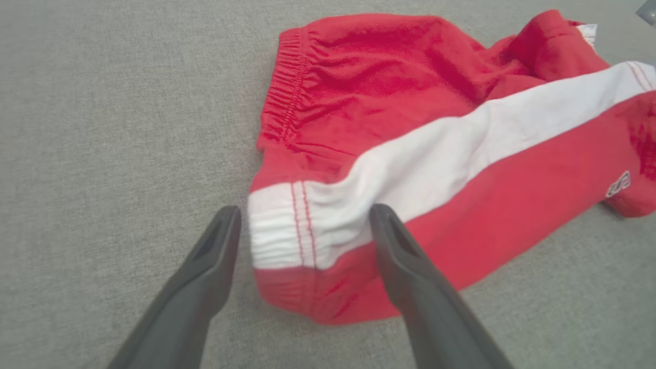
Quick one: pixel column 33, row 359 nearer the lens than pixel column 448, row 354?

No.

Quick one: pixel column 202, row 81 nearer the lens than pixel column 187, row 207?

No.

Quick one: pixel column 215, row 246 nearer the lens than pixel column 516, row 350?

Yes.

